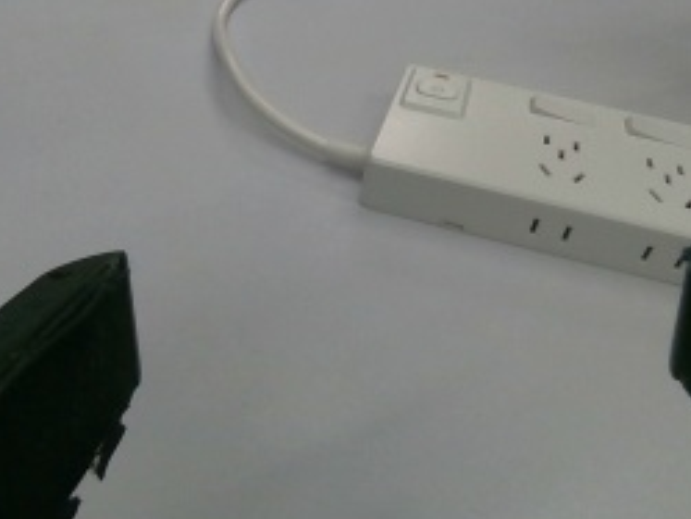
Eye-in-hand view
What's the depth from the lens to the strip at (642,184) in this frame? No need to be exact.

24 cm

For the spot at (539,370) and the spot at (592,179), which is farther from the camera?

the spot at (592,179)

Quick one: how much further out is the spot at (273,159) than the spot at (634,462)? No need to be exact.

9 cm

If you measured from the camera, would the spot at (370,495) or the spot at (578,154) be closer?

the spot at (370,495)

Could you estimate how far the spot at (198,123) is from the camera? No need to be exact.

28 cm

